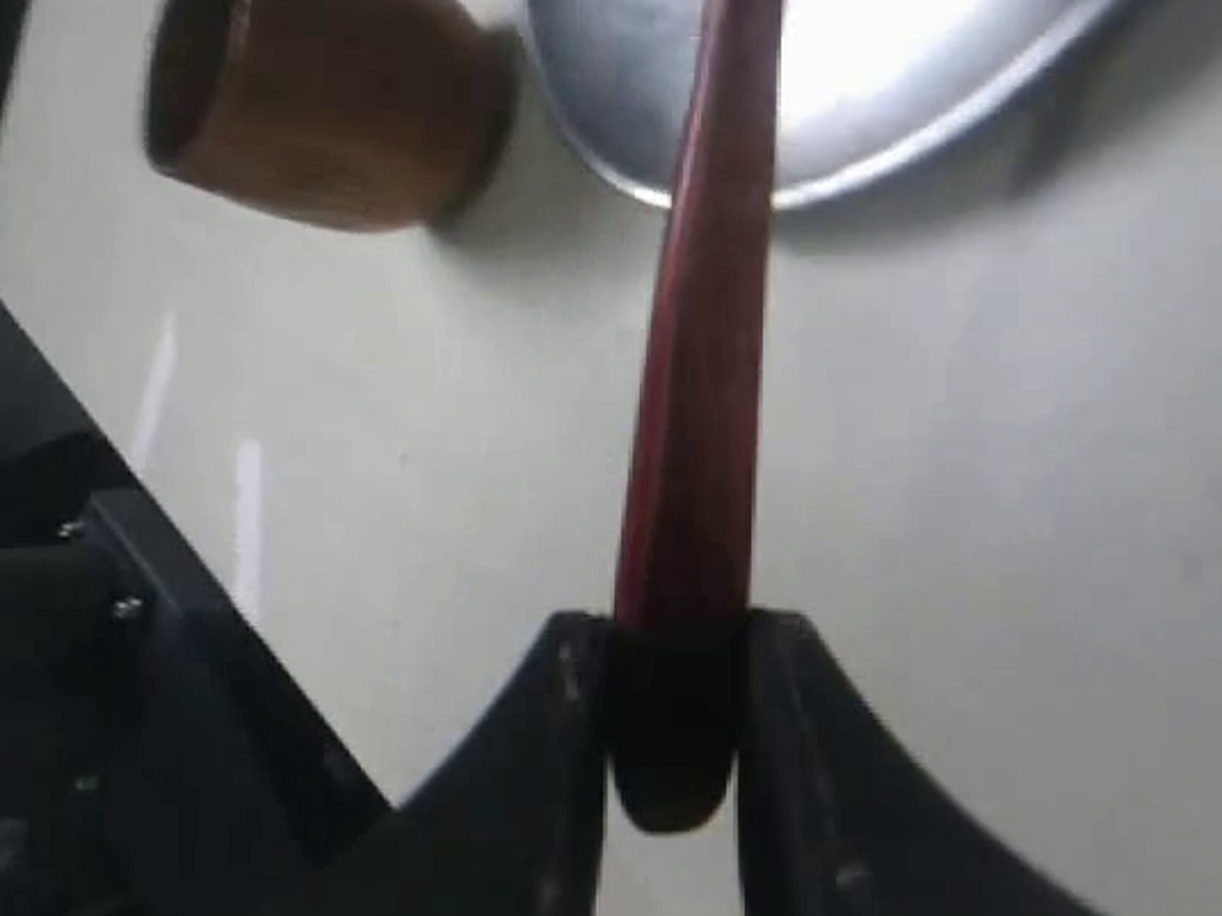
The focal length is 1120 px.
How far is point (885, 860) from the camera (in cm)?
7.3
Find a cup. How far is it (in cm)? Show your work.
Location: (327, 90)
Edge pixels: (155, 36), (502, 135)
Span in the image = sqrt((502 - 155)^2 + (135 - 36)^2) = 361 px
Physical span ≈ 9.4 cm
Distance = focal length * physical span / span in the image = 1120 * 9.4 / 361 = 29.2 cm
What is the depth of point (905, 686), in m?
0.201
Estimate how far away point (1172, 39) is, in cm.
18.4
